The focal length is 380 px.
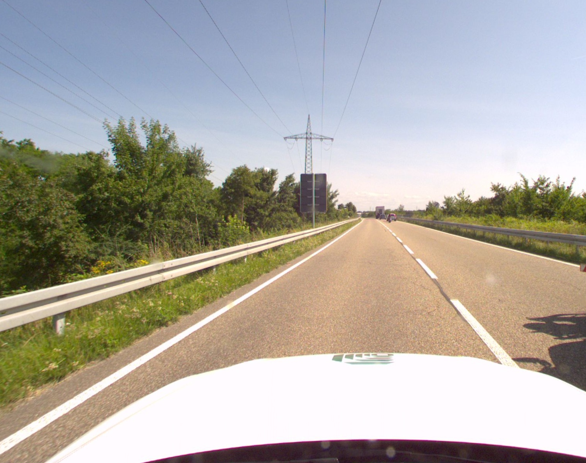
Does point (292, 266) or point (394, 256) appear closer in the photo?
point (292, 266)

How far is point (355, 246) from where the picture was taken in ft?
58.1

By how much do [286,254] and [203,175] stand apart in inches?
723

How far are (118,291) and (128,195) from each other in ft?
40.7

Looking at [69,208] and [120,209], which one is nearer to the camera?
[69,208]

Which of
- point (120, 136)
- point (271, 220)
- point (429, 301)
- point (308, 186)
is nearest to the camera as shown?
point (429, 301)

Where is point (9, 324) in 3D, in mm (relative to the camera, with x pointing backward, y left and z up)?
(-4209, 2646, -861)

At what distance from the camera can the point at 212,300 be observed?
23.1 ft

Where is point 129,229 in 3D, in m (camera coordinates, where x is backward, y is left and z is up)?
(-17.14, 6.57, 0.15)

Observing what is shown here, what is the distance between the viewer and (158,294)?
21.3ft

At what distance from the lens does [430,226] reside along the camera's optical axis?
36.8 meters

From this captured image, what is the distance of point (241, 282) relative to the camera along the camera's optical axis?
850 centimetres

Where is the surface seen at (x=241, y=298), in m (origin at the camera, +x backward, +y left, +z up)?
(-7.21, 0.86, -1.19)

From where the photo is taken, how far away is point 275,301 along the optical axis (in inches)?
271

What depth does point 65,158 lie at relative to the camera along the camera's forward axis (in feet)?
168

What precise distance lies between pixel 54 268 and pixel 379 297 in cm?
1558

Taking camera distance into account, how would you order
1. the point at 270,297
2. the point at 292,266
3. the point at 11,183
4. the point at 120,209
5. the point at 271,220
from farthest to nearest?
the point at 271,220 → the point at 120,209 → the point at 11,183 → the point at 292,266 → the point at 270,297

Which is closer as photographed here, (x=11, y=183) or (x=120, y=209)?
(x=11, y=183)

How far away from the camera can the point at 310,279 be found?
29.2 feet

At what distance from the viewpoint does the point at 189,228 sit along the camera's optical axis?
28801mm

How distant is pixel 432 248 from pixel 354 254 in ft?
12.9

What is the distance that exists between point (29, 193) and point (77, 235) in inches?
102

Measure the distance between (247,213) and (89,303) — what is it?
34.0 m
